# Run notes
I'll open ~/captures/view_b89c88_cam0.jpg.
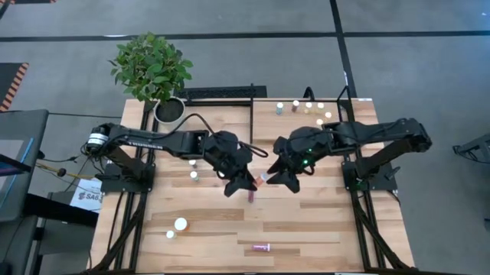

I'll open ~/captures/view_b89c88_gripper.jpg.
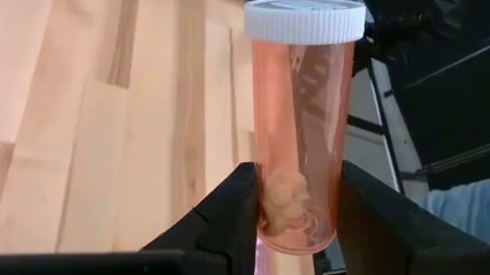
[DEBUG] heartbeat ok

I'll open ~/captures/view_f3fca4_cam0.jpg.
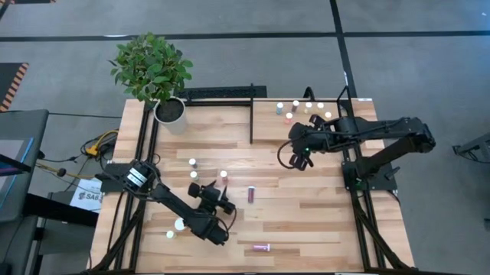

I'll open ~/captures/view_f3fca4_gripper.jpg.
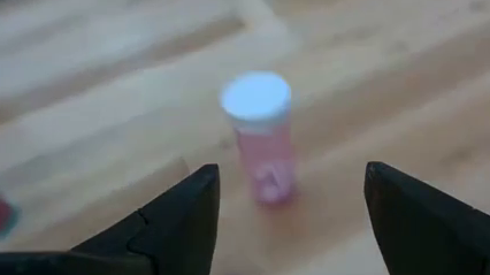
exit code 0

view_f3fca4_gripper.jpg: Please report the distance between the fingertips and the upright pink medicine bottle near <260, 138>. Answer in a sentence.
The Euclidean distance from the gripper fingertips to the upright pink medicine bottle near <260, 138> is 3.2 cm.
